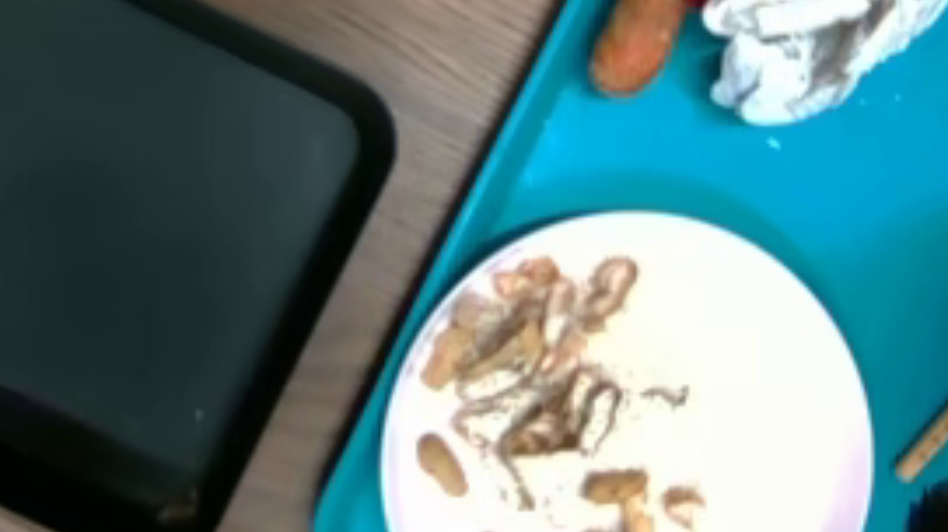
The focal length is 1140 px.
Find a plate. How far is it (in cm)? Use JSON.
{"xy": [725, 330], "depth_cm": 43.4}
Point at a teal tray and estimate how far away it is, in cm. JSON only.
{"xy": [935, 194], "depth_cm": 45.3}
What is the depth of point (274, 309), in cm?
43.1
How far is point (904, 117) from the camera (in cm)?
45.2
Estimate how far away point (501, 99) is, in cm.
44.3
